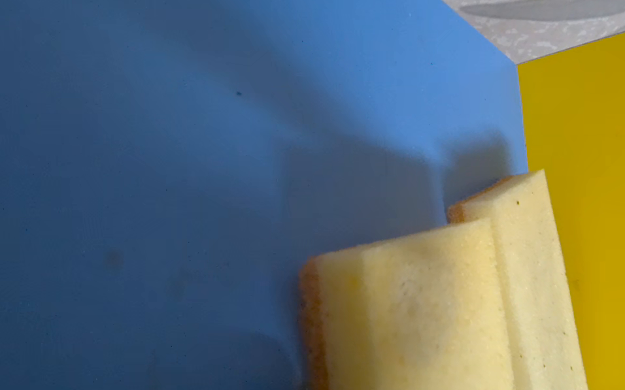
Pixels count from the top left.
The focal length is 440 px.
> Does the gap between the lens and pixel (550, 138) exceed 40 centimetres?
no
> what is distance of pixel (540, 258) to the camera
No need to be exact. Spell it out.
seventeen centimetres
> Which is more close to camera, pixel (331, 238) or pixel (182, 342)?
pixel (182, 342)
